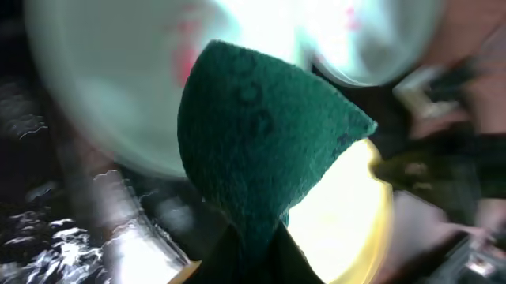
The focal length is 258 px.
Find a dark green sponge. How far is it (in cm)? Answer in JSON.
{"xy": [261, 135], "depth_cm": 7.8}
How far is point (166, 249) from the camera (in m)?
0.203
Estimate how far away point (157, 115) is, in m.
0.181
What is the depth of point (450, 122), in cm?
23.4
